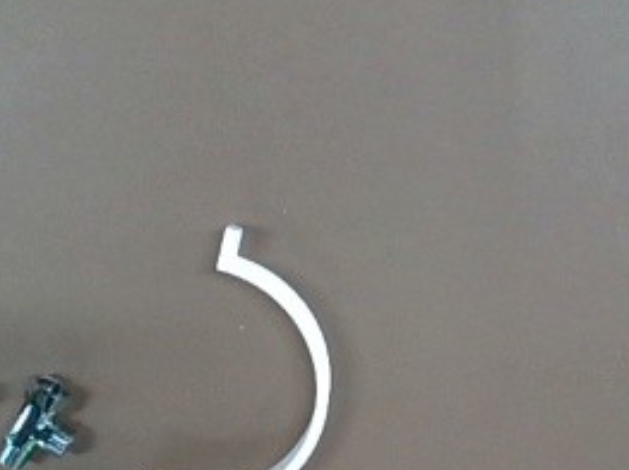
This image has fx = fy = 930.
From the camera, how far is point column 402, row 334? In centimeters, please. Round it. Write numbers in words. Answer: Fifty-seven centimetres
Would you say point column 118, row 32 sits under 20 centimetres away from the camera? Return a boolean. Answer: False
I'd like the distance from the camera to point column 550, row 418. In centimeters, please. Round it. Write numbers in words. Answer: Fifty-seven centimetres
